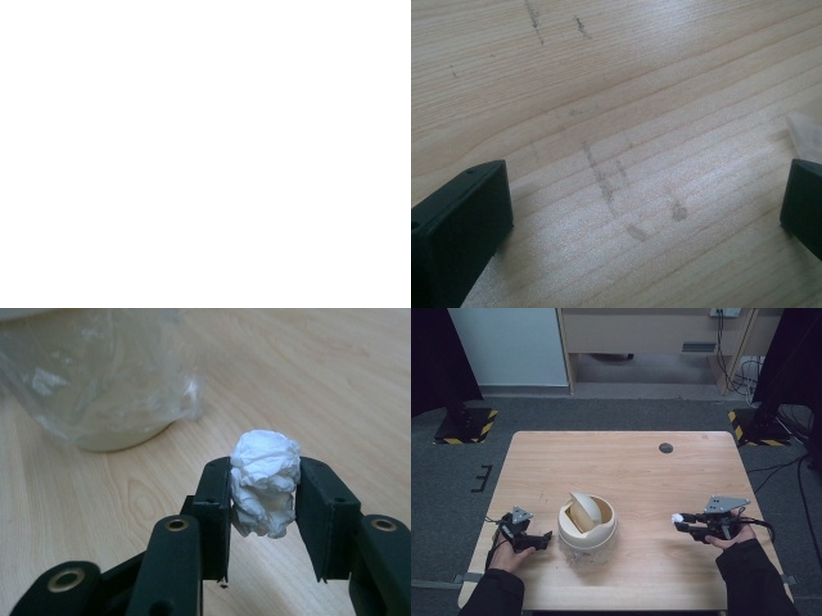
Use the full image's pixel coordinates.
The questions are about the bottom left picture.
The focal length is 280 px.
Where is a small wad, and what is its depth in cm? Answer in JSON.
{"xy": [265, 483], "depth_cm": 9.0}
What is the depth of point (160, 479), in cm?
23.3
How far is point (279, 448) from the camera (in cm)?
9.6
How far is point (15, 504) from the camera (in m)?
0.235
